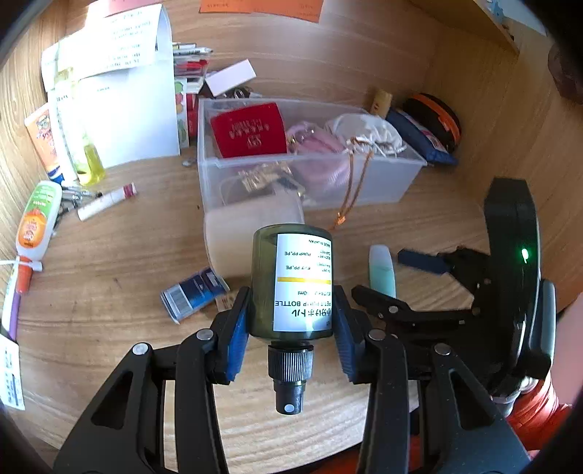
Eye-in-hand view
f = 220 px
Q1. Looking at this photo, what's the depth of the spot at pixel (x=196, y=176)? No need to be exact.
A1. 250mm

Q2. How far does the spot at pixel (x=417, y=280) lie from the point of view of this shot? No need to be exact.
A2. 208mm

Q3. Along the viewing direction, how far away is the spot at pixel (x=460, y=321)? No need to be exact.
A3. 106mm

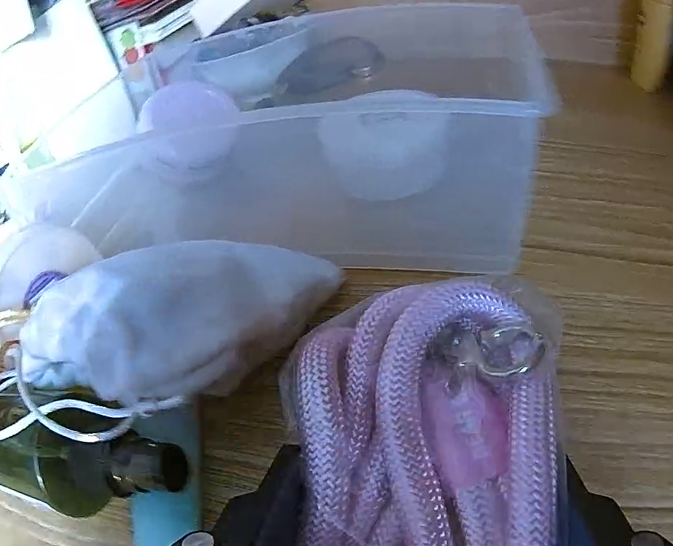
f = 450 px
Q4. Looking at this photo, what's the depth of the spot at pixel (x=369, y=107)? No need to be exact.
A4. 125mm

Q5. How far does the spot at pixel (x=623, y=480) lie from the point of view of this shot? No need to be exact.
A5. 98mm

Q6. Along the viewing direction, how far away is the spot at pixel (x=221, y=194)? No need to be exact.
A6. 167mm

